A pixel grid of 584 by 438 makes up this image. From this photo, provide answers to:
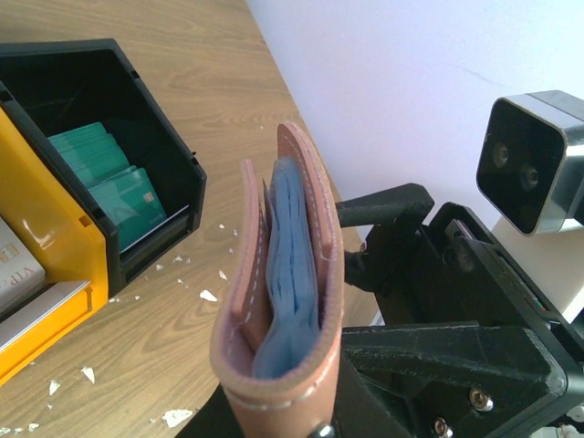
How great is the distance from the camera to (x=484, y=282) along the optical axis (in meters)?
0.140

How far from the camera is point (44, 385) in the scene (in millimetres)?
248

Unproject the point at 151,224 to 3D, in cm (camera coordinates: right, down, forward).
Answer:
(-13.2, 0.2, 34.0)

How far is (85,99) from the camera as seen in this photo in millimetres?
330

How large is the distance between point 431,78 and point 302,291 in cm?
67.3

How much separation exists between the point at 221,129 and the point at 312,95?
0.310 m

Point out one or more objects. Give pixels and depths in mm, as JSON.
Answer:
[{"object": "black bin", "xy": [178, 196], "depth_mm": 346}]

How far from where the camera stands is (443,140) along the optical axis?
25.71 inches

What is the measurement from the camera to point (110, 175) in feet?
1.065

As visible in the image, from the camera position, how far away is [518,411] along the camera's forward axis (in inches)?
4.21

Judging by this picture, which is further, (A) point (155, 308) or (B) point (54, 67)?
(A) point (155, 308)

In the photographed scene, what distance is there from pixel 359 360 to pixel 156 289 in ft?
0.904

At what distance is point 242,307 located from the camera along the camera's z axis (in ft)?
0.216

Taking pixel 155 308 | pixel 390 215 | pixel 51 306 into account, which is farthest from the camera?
pixel 155 308

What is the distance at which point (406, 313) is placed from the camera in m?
0.179

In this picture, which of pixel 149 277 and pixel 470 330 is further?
pixel 149 277

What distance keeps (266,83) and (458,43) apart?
33.6cm

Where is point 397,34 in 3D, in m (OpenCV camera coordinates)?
(0.192, -0.340, 0.640)
